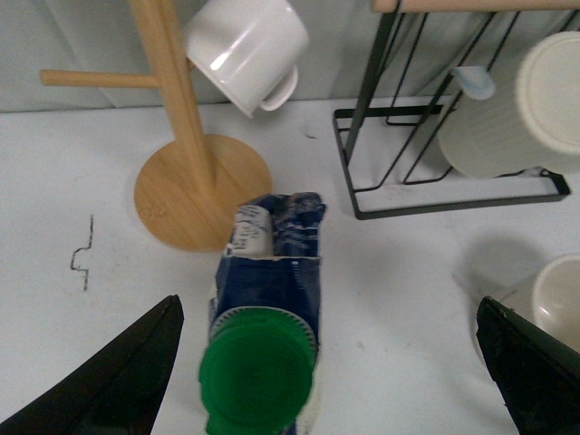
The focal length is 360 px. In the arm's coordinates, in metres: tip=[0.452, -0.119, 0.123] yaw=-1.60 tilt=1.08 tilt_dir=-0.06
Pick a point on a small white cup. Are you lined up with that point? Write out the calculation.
Small white cup: pixel (249, 50)
Going straight down, the gripper lands at: (321, 299)
Error right in the image ≈ -0.033 m
Error up in the image ≈ 0.166 m
Image right, in the arm's axes = (cos(yaw), sin(yaw)) = (cos(-1.60), sin(-1.60)) = (-0.029, -1.000)
Image up, in the arm's axes = (-sin(yaw), cos(yaw)) = (1.000, -0.029)
Move = error right * image right + error up * image up = -0.033 * (-0.029, -1.000) + 0.166 * (1.000, -0.029) = (0.167, 0.028) m
New position = tip + move = (0.452, -0.119) + (0.167, 0.028) = (0.619, -0.091) m
Length of the move = sqrt(0.167^2 + 0.028^2) = 0.169 m
Lined up (within 0.02 m)? 0.169 >= 0.02, so no
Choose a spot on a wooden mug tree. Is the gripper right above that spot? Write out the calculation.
Wooden mug tree: pixel (194, 181)
Going straight down, the gripper lands at: (321, 299)
Error right in the image ≈ -0.080 m
Error up in the image ≈ 0.154 m
Image right, in the arm's axes = (cos(yaw), sin(yaw)) = (cos(-1.60), sin(-1.60)) = (-0.029, -1.000)
Image up, in the arm's axes = (-sin(yaw), cos(yaw)) = (1.000, -0.029)
Move = error right * image right + error up * image up = -0.080 * (-0.029, -1.000) + 0.154 * (1.000, -0.029) = (0.156, 0.076) m
New position = tip + move = (0.452, -0.119) + (0.156, 0.076) = (0.608, -0.043) m
Length of the move = sqrt(0.156^2 + 0.076^2) = 0.174 m
Lined up (within 0.02 m)? 0.174 >= 0.02, so no
